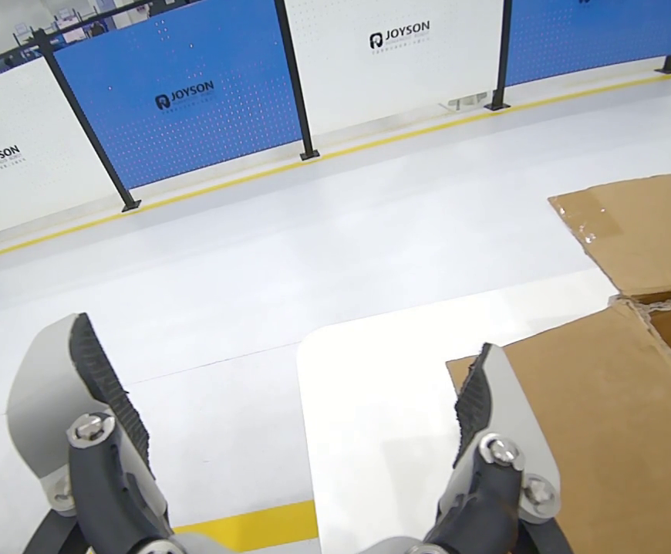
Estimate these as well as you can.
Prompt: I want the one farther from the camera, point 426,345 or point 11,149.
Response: point 11,149

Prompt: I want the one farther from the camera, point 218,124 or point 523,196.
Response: point 218,124

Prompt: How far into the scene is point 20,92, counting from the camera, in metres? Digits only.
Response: 2.24

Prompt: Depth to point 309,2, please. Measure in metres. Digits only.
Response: 2.40

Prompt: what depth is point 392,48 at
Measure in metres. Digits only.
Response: 2.66

